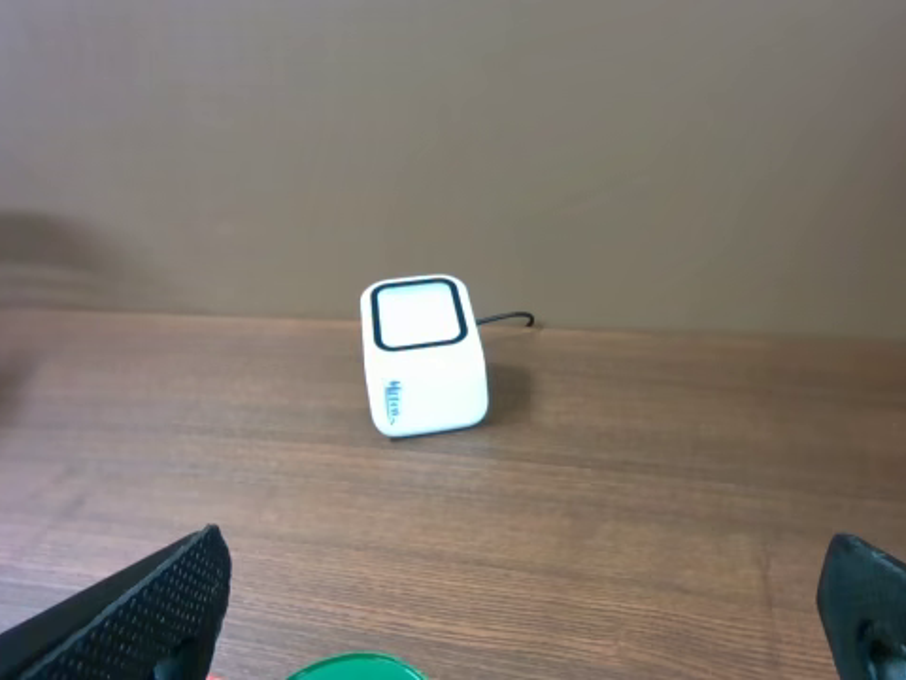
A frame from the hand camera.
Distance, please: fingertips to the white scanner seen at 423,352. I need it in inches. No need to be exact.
roughly 15 inches
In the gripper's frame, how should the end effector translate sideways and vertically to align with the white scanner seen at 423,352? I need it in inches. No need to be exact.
left by 3 inches and down by 5 inches
